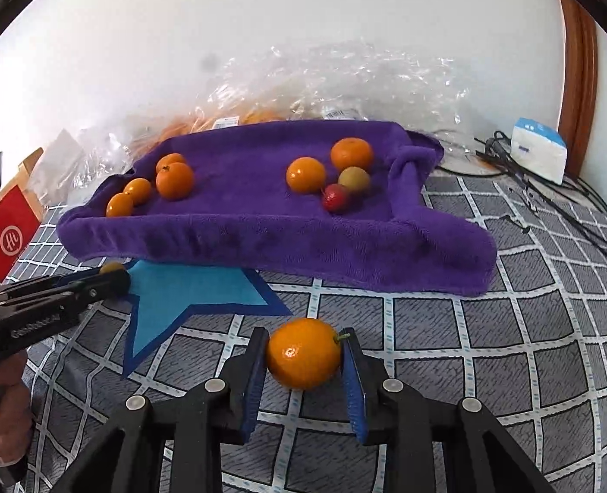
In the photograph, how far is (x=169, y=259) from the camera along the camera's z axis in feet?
0.614

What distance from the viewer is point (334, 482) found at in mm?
77

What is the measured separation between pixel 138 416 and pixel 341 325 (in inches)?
4.28

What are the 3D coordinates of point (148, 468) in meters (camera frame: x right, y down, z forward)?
(-0.041, 0.057, 0.042)

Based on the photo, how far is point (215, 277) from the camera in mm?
175

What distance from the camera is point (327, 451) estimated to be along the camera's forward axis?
0.290 ft

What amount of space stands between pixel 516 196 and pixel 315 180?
0.686ft

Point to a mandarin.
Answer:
(303, 354)

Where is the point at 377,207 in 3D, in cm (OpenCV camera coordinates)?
(5.8, -3.1, 20.3)

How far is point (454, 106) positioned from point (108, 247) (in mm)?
461

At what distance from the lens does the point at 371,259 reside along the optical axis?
0.145m

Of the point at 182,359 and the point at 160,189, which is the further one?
the point at 160,189

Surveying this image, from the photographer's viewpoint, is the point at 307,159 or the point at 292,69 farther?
the point at 292,69

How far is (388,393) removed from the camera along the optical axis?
0.069 m

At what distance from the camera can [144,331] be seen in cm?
14.5

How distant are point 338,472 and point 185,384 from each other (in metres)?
0.089

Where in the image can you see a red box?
(11,236)

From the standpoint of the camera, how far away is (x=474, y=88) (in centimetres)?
33.3

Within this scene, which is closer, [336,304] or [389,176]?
[336,304]
